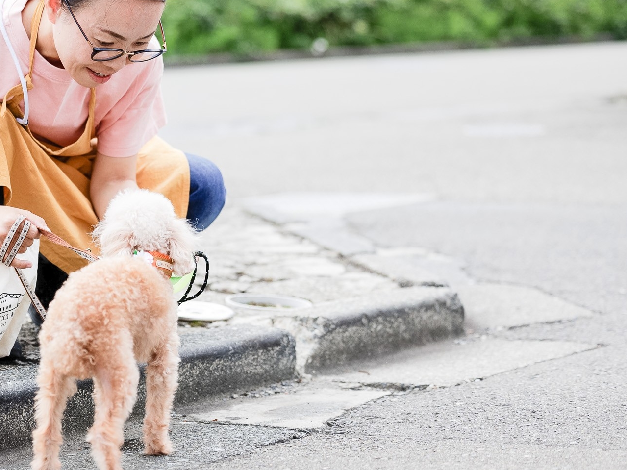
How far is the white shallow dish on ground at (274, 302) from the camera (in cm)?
435.5
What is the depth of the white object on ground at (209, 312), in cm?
407.8
